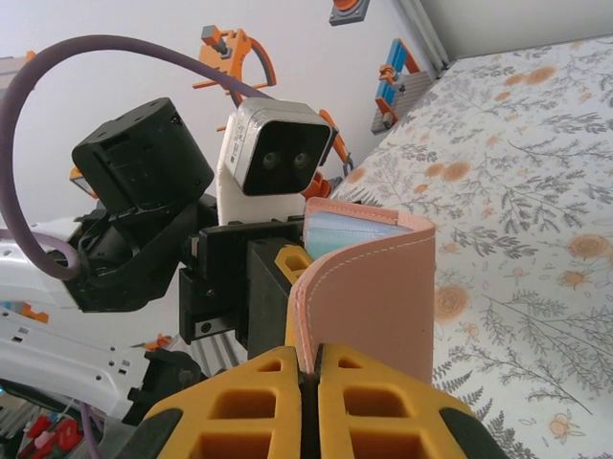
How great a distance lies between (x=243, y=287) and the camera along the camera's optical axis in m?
0.197

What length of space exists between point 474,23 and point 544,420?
0.749m

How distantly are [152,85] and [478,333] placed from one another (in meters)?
0.613

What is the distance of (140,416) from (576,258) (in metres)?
0.466

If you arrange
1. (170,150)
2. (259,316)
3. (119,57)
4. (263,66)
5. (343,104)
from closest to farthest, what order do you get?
1. (259,316)
2. (170,150)
3. (119,57)
4. (263,66)
5. (343,104)

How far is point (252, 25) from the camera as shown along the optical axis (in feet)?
2.208

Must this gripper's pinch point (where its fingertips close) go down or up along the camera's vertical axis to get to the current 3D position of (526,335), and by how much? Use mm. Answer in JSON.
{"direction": "down", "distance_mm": 63}

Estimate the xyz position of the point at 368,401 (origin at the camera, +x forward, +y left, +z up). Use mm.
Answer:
(72, -12, -33)

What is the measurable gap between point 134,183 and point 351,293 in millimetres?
179

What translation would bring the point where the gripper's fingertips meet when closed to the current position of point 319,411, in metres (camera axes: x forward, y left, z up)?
(-0.031, -0.001, 0.004)

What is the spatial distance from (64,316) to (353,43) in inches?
29.37

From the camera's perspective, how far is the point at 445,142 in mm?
612

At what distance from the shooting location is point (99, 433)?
641mm

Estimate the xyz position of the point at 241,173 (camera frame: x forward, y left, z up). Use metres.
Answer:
(0.177, 0.031, 0.026)

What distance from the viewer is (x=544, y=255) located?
379 millimetres

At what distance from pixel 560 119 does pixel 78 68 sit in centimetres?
70.4

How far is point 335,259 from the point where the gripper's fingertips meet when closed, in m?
0.028

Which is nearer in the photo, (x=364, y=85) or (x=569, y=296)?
(x=569, y=296)

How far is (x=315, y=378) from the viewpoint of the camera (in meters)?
0.076

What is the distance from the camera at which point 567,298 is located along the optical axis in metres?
0.339

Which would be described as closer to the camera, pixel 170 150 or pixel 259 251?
pixel 259 251

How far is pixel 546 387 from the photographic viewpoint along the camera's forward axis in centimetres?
30.4

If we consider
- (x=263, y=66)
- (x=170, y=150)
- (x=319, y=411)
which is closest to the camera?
(x=319, y=411)

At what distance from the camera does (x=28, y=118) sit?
577 mm

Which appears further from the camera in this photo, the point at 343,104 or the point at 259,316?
the point at 343,104

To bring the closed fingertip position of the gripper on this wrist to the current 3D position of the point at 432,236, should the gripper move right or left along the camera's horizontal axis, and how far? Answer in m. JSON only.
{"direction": "right", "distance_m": 0.042}

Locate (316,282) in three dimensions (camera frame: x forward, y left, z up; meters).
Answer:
(0.096, -0.002, -0.014)
